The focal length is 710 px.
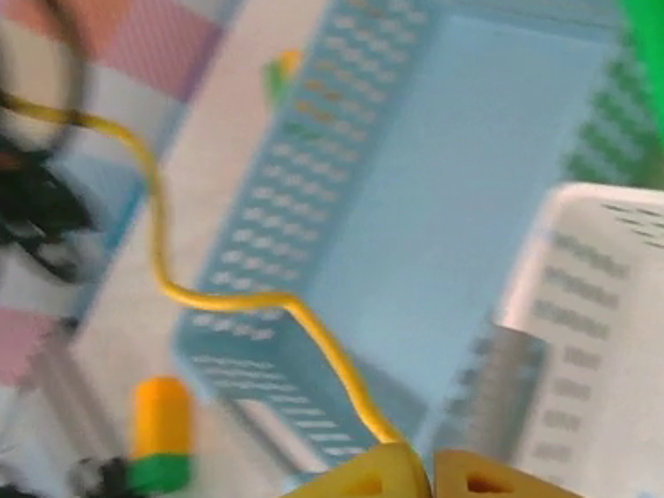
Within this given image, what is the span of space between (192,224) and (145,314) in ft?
0.30

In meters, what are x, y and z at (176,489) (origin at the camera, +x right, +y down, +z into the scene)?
(-0.113, 0.177, 0.541)

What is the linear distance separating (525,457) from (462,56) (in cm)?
26.4

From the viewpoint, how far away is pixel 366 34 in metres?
0.45

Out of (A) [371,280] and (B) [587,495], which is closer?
(B) [587,495]

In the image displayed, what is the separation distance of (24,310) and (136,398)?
0.863 feet

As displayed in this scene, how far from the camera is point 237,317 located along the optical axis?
18.56 inches

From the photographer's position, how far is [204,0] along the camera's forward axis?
722mm

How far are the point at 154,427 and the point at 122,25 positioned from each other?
1.250 ft

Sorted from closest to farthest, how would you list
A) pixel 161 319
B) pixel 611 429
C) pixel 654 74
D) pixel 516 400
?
pixel 654 74
pixel 516 400
pixel 611 429
pixel 161 319

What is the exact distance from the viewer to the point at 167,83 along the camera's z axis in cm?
73.6

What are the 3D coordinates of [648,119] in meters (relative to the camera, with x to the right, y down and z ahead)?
(0.152, -0.062, 0.320)

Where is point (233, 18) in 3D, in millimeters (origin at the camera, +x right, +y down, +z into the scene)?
(-101, -241, 745)

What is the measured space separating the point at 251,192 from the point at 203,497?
23.0 cm

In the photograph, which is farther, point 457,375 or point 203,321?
point 203,321

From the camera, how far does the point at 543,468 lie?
0.31 metres

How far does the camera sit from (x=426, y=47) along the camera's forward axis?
473mm

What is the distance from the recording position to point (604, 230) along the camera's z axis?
0.974 feet

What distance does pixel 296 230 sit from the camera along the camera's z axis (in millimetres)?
474

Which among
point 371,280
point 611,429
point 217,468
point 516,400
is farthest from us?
point 217,468

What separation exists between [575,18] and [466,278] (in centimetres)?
15.6

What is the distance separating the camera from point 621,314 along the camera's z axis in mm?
323

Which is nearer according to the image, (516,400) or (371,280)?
(516,400)
